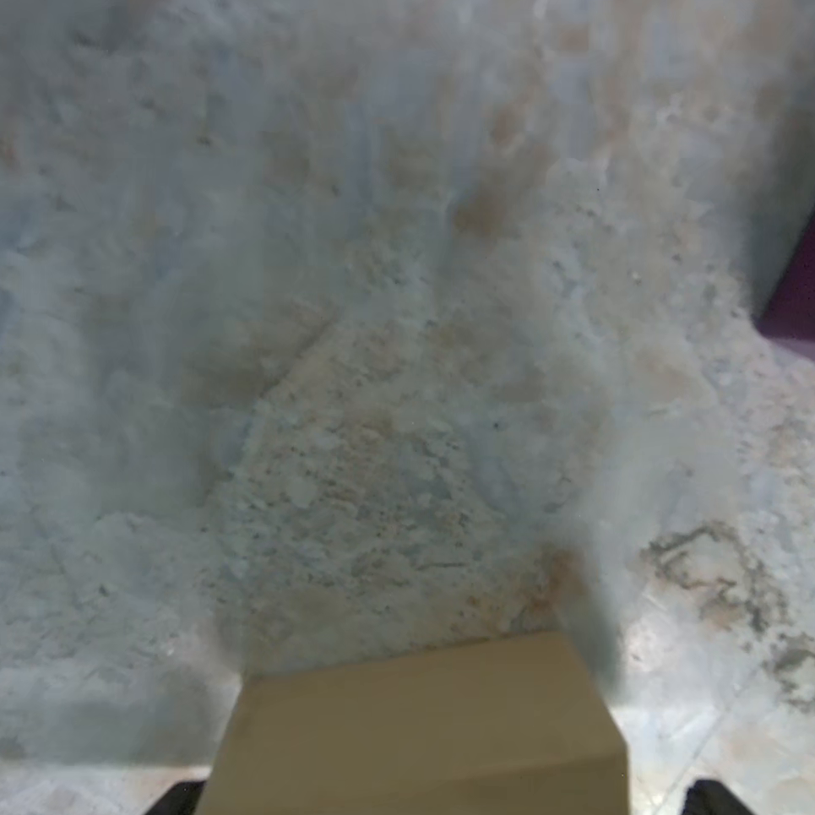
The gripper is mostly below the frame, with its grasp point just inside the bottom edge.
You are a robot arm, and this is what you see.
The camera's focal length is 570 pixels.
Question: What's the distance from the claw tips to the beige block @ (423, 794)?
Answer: roughly 0.9 inches

